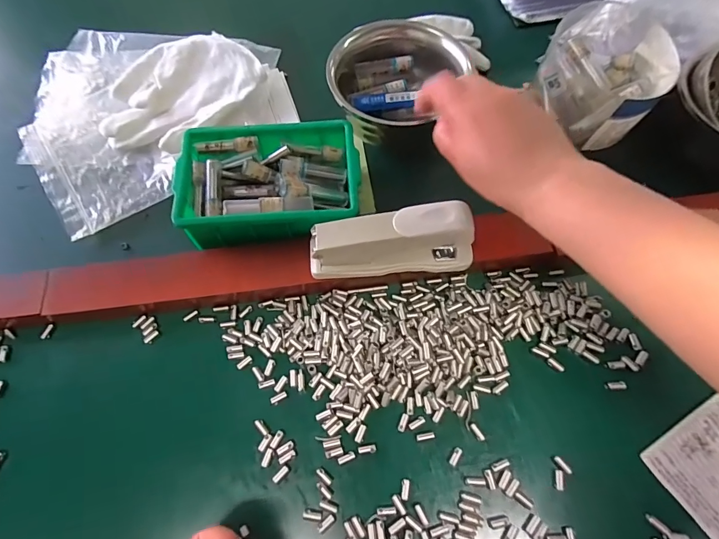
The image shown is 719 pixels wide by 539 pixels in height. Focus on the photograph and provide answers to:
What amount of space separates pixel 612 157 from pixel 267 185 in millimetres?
342

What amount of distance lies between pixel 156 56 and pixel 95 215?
173 millimetres

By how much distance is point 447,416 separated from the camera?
0.299 meters

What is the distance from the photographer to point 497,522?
10.65 inches

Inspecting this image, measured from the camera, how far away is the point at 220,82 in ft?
1.327

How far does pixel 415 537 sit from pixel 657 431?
185 mm

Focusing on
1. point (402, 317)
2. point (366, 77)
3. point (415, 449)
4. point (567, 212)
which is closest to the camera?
point (567, 212)

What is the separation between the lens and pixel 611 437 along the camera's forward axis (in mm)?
296

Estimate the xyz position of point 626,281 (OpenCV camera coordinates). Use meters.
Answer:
(0.150, 0.007, 0.234)

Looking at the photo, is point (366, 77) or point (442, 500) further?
point (366, 77)

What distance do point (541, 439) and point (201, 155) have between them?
352 mm

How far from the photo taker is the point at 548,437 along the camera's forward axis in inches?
11.67

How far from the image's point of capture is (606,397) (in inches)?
12.02

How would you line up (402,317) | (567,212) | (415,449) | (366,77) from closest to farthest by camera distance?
(567,212), (415,449), (402,317), (366,77)

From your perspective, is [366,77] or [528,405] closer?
[528,405]

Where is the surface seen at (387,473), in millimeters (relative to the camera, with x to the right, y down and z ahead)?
(20, 142, 282)

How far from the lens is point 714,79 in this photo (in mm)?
386

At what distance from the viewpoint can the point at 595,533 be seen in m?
0.267

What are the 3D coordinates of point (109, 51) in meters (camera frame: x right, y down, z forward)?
(-0.274, -0.238, 0.444)

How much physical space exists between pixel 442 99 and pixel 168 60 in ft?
0.928

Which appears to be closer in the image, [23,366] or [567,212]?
[567,212]

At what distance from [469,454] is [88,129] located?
455 millimetres

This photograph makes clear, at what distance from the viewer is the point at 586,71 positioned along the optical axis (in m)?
0.366
